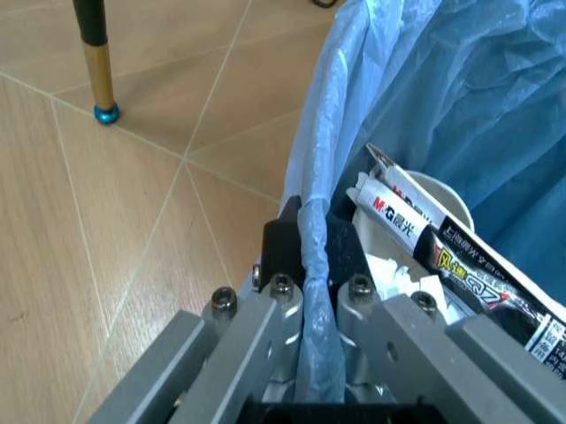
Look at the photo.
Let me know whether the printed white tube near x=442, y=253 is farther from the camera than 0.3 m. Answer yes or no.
no

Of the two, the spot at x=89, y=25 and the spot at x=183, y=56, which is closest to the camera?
the spot at x=89, y=25

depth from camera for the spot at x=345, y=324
0.090 m

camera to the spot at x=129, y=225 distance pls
0.371 m

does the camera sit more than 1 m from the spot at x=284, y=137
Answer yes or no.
no

